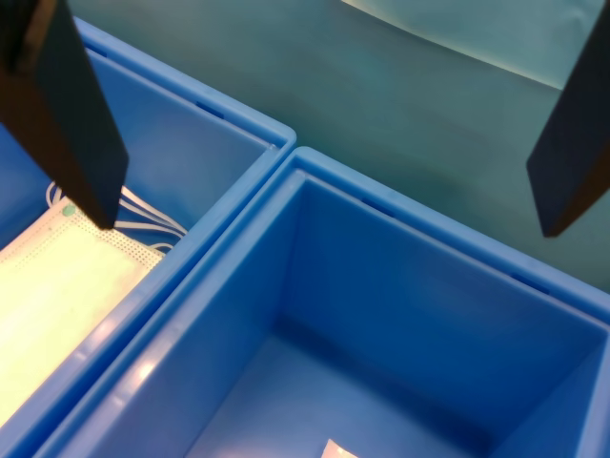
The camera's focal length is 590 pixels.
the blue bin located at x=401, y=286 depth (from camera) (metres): 0.272
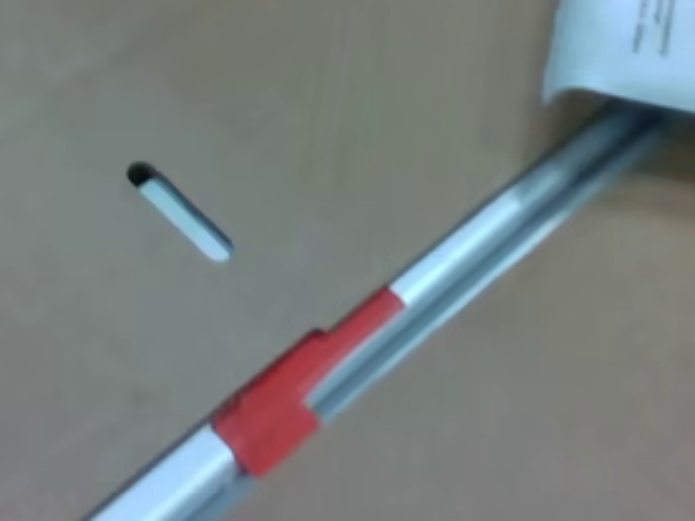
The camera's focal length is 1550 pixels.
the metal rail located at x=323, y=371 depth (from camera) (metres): 0.270
